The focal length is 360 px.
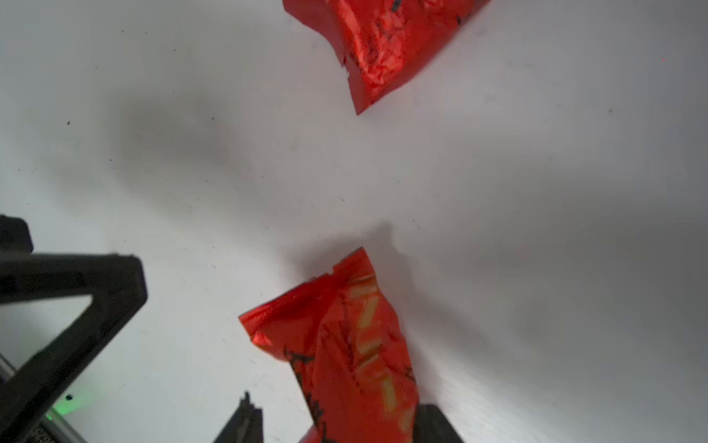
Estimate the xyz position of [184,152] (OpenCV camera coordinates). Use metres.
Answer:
(-0.083, -0.031, 0.169)

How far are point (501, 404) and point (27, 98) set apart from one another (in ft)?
0.95

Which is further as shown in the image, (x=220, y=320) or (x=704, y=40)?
(x=220, y=320)

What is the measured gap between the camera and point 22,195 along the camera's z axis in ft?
0.67

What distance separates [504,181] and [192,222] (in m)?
0.14

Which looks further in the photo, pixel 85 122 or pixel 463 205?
pixel 85 122

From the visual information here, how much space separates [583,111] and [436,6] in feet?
0.20

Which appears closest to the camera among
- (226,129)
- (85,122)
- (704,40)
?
(704,40)

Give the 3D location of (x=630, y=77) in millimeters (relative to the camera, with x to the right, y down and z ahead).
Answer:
(89, -43, 122)

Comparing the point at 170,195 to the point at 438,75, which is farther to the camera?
the point at 170,195

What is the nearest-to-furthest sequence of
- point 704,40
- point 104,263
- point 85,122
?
point 104,263
point 704,40
point 85,122

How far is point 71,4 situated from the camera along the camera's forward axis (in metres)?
0.19

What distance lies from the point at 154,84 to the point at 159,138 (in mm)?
25

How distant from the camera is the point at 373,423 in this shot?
0.11 meters

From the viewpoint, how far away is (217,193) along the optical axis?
0.17m

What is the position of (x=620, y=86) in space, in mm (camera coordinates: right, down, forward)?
(87, -41, 123)

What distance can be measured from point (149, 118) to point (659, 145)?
8.25 inches

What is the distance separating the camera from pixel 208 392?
171mm

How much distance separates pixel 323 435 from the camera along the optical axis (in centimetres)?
11.0

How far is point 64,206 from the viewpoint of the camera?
0.634 ft

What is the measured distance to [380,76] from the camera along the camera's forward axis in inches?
5.12

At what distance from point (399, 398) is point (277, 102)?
119 millimetres

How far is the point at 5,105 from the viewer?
20.6cm
